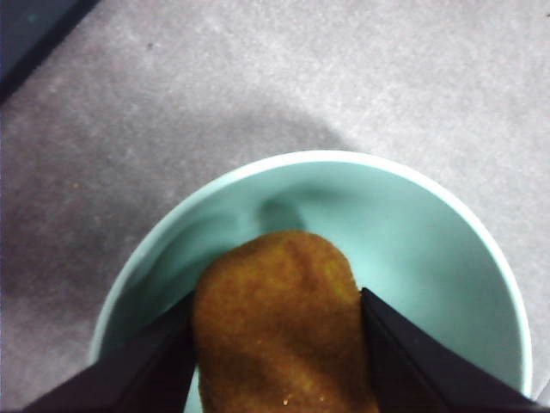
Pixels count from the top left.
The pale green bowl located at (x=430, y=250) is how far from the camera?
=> Roughly 12.5 centimeters
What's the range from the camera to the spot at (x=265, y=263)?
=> Roughly 10.4 centimeters
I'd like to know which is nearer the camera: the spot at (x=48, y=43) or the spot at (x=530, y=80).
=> The spot at (x=48, y=43)
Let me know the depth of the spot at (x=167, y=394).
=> Roughly 9.4 centimeters
